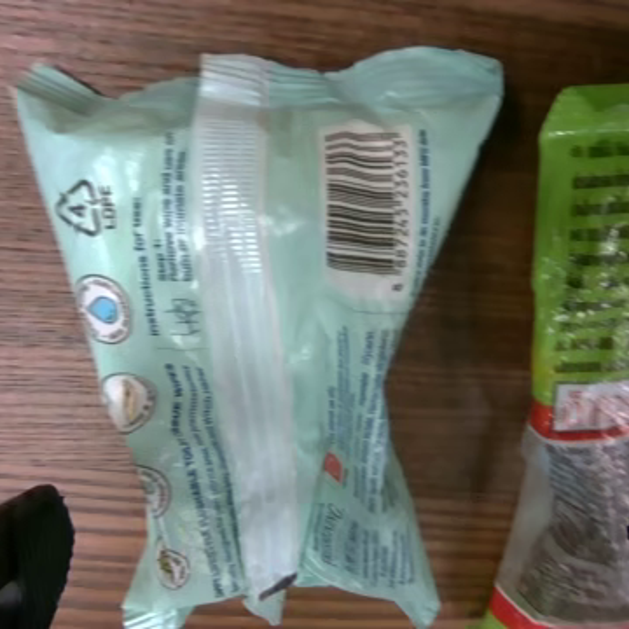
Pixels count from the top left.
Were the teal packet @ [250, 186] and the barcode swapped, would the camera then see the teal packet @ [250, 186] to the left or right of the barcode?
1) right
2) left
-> 1
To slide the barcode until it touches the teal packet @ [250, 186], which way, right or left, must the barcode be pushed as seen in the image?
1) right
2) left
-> 2
